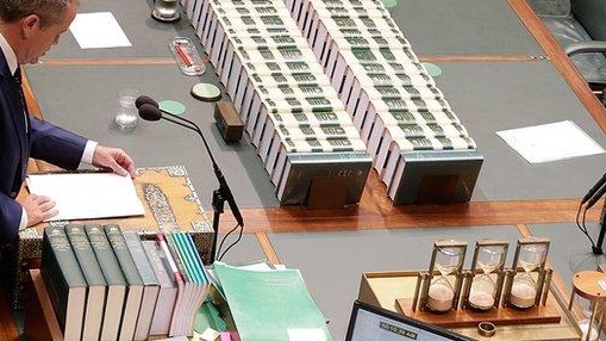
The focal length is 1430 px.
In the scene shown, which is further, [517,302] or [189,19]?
[189,19]

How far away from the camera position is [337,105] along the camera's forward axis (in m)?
4.87

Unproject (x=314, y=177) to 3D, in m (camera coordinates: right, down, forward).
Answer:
(0.04, 0.02, 4.65)

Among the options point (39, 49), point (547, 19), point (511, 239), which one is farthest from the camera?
point (547, 19)

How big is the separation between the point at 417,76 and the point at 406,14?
2.87 feet

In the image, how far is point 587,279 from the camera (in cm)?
431

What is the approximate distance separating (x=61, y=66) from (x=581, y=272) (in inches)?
81.0

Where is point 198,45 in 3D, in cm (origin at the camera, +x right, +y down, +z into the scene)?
(-40, -48, 549)

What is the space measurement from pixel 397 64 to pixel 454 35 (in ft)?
2.52

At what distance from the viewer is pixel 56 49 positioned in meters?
5.36

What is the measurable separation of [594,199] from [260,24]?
1.38m

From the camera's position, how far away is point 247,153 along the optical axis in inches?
195

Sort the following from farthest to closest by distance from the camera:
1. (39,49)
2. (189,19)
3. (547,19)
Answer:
(547,19)
(189,19)
(39,49)

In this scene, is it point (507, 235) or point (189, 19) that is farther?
point (189, 19)

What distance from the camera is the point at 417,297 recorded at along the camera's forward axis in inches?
162

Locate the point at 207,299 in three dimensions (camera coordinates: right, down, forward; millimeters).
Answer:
(-271, 368, 4112)

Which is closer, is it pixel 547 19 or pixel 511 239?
pixel 511 239

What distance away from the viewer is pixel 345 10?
17.7ft

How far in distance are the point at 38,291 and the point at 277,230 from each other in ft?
3.08

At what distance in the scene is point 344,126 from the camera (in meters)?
4.77

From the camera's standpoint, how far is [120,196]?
434cm

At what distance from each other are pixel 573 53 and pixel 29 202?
2.75 m

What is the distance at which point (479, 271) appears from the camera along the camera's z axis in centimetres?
417
